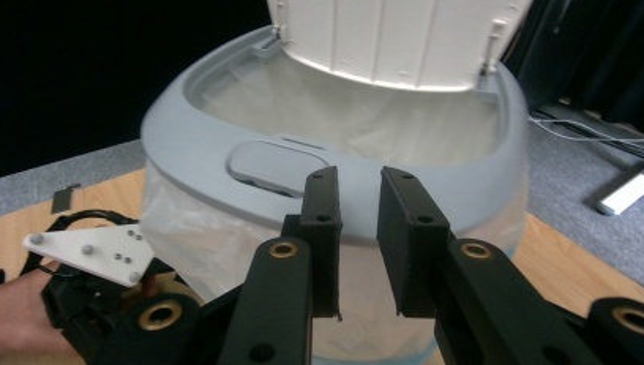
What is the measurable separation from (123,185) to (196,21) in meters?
0.88

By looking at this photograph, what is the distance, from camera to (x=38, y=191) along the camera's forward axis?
129.1 centimetres

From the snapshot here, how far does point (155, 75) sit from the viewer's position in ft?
3.90

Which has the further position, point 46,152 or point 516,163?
point 46,152

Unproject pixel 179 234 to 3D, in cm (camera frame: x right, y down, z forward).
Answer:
(-6.3, 2.3, 15.2)

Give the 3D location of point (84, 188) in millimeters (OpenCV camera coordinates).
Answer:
(-332, 9, 478)

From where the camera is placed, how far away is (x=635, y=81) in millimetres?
1624

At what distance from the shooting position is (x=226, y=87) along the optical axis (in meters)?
0.23

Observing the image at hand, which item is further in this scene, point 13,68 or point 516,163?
point 13,68

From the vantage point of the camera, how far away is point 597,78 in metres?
1.74

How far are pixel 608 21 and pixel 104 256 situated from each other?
86.38 inches

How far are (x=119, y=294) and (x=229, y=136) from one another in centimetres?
20.4

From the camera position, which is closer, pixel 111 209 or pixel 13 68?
pixel 111 209

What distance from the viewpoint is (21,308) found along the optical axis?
263 millimetres

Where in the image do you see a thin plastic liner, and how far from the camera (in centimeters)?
[188, 222], 14.4 centimeters

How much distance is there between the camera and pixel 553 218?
1.28m

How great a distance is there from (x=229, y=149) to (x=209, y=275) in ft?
0.22

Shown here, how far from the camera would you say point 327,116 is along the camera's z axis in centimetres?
31.7
